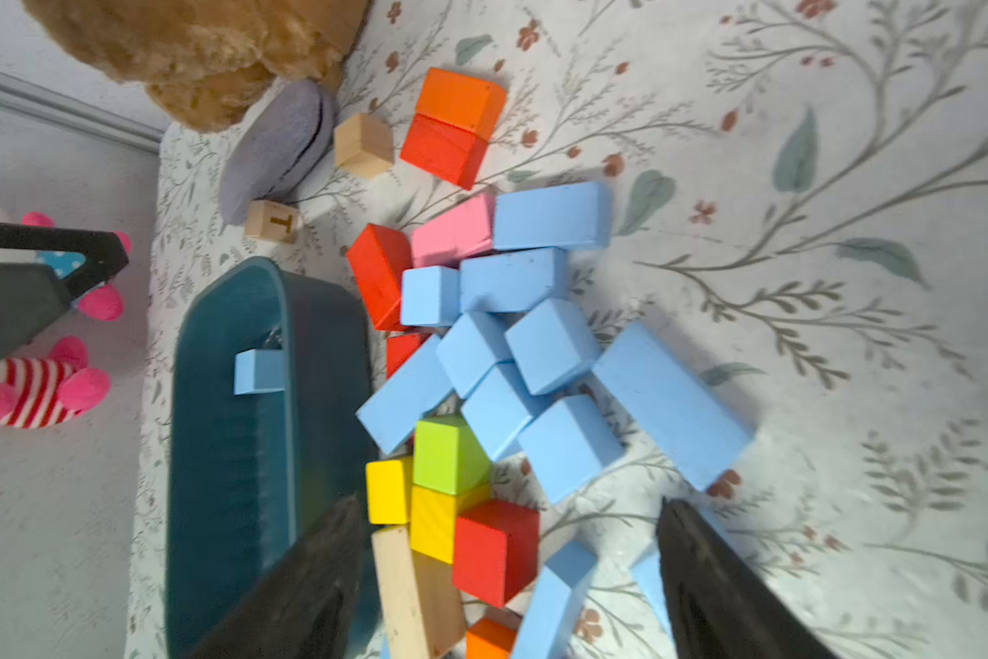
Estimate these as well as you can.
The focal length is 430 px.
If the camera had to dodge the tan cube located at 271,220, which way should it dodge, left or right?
right
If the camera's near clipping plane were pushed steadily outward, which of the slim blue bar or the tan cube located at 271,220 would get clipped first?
the slim blue bar
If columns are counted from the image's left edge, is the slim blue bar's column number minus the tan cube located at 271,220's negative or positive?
positive
